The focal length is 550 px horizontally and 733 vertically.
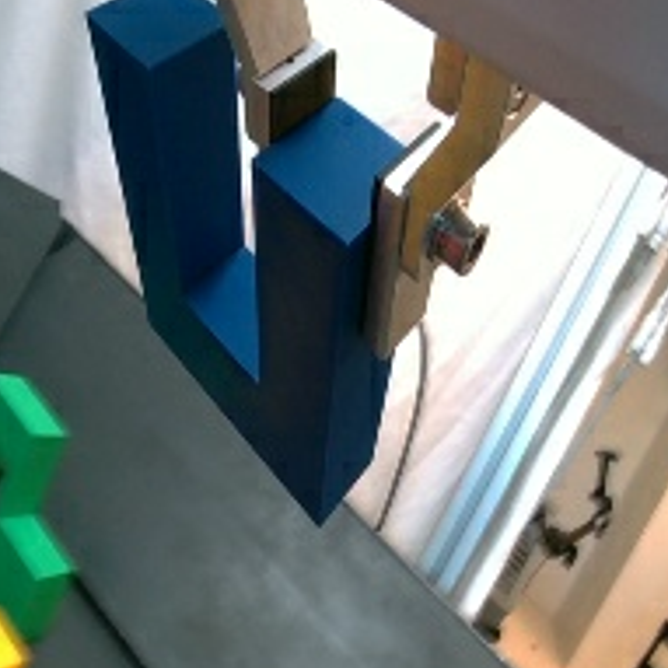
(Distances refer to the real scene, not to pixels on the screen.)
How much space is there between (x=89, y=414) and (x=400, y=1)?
0.512 m

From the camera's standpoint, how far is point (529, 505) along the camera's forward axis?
52.8 cm

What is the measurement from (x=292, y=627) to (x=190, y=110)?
0.361 m

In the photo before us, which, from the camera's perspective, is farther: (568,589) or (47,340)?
(568,589)

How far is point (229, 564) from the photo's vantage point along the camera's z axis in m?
0.460

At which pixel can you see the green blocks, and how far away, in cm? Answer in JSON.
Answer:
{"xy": [26, 459], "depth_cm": 36.9}

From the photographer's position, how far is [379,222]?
11.8cm

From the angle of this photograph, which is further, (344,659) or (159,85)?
(344,659)

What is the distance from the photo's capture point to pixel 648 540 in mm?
3936

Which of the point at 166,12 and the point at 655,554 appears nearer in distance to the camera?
the point at 166,12

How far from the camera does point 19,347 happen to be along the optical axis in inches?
21.53

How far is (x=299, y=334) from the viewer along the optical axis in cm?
14.4

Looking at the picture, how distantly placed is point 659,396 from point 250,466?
4822 millimetres

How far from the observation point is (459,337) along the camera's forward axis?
0.580 meters

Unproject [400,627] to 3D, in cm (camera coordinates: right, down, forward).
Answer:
(5.6, 18.7, 45.5)

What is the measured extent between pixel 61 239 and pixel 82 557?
324 millimetres

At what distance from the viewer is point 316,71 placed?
0.444 ft

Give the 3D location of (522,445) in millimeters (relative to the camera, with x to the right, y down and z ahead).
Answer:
(180, 81, 529)
